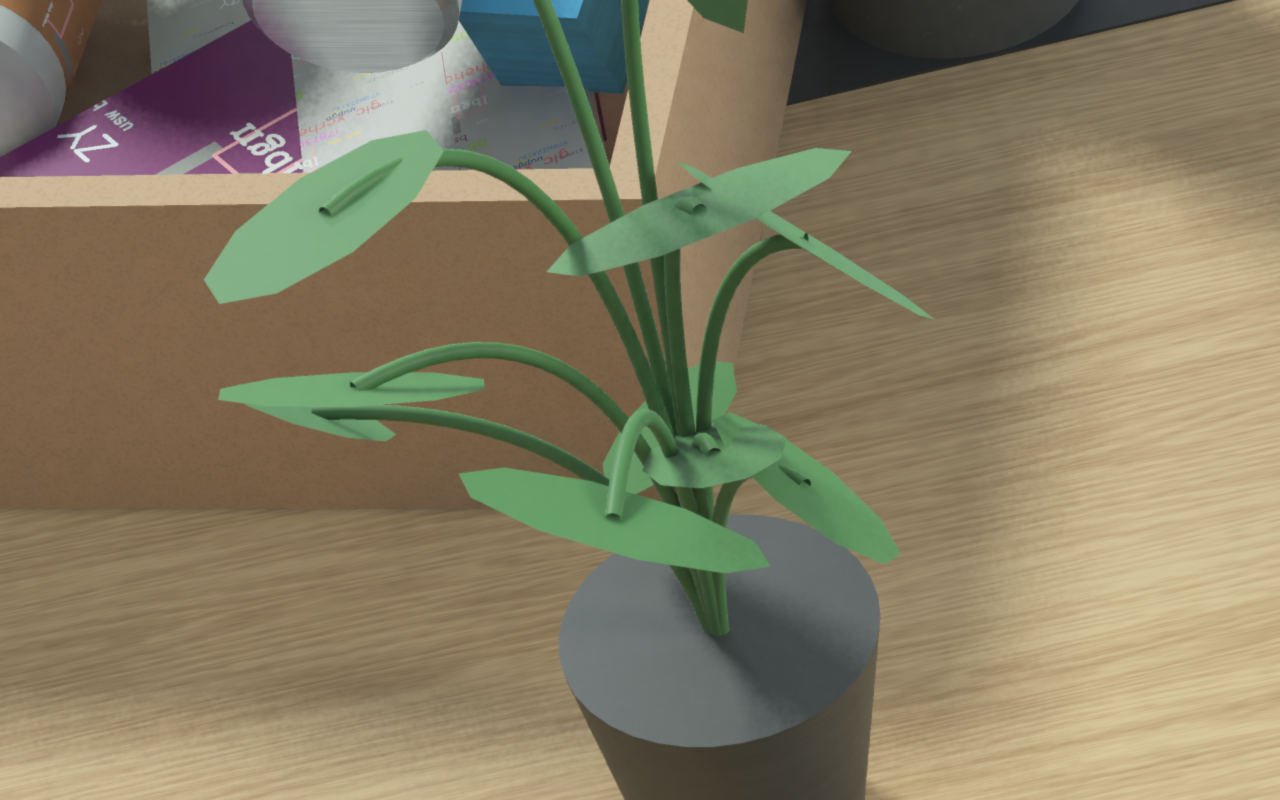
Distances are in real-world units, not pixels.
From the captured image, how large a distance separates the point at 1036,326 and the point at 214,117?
27.3 centimetres

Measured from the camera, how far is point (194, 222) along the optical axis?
1.224 m

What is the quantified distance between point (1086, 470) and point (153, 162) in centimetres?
31.7

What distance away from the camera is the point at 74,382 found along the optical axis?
1.275 metres

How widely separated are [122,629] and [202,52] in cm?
22.4

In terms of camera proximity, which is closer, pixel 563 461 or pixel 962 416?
pixel 563 461

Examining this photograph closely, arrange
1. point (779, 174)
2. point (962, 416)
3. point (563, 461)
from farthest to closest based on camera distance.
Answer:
point (962, 416) → point (563, 461) → point (779, 174)

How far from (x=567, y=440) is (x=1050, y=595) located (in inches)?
5.87

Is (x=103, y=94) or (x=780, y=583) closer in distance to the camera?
(x=780, y=583)

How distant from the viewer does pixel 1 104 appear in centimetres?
137.3

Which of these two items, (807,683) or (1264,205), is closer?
(807,683)

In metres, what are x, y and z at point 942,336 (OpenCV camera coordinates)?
(0.092, -0.019, 1.315)

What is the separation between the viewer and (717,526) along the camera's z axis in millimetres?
973

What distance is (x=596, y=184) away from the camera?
120.0cm

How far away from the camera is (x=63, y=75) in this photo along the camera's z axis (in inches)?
55.05

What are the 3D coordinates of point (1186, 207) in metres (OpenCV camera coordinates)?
(0.171, -0.060, 1.344)

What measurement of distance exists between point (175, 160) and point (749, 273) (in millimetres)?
186

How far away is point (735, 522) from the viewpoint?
1156mm

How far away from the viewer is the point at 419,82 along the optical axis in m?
1.361

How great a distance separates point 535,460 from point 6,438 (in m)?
0.162

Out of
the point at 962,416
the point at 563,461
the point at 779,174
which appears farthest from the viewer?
the point at 962,416

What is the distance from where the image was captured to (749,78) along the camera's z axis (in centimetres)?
134.3

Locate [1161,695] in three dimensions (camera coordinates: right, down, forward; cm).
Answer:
(14.5, 8.2, 119.2)
